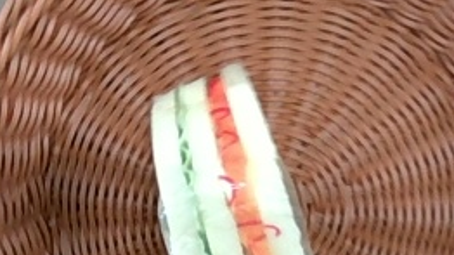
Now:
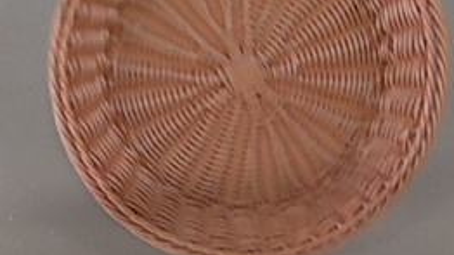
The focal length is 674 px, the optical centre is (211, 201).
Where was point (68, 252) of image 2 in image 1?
out of view
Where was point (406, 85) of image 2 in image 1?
out of view
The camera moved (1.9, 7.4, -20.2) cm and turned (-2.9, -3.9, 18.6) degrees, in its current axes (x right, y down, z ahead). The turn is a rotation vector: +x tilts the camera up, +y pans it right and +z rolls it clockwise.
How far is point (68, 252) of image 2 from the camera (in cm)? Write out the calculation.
In image 1: out of view, so can't triangulate
Estimated depth ≈ 58.2 cm
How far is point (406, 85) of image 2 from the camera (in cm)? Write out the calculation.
In image 1: out of view, so can't triangulate
Estimated depth ≈ 51.4 cm
